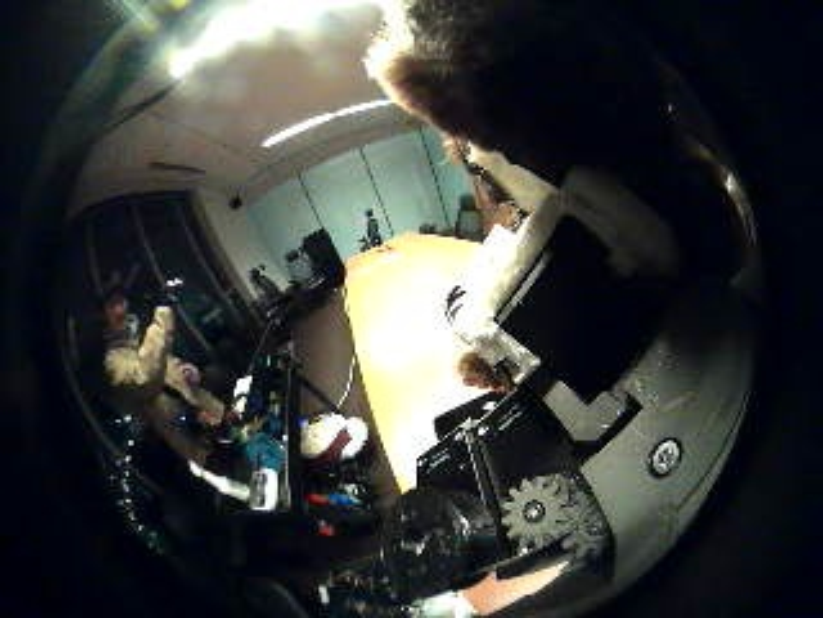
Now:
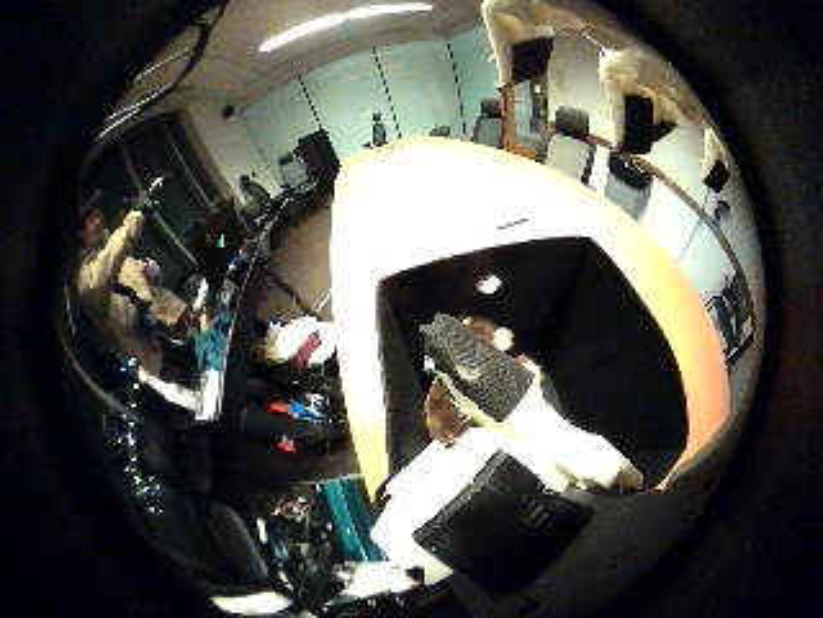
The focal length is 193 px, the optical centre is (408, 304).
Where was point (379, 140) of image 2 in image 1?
[373, 235]
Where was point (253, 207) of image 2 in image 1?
[263, 300]
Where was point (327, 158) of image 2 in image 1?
[330, 257]
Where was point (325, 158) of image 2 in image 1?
[327, 256]
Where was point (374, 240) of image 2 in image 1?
[396, 353]
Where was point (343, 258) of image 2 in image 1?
[373, 370]
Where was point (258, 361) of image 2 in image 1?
[290, 456]
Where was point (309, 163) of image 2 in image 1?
[313, 261]
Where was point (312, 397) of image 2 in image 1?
[349, 487]
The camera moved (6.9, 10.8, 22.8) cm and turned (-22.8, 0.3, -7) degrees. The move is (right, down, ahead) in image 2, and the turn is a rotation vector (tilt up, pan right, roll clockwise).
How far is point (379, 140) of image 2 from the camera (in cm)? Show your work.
Same point in image 1: (373, 235)
Lens distortion: too large to triangulate
Depth ≈ 339.1 cm
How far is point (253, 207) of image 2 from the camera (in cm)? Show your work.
Same point in image 1: (263, 300)
Lens distortion: too large to triangulate
Depth ≈ 252.7 cm
